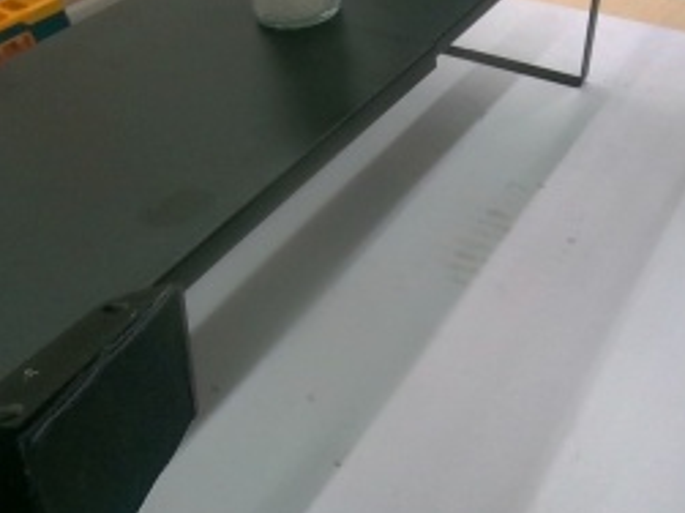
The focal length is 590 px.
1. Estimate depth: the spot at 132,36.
28.0 centimetres
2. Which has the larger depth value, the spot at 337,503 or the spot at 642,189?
the spot at 642,189
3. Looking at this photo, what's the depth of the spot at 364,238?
34.2 centimetres
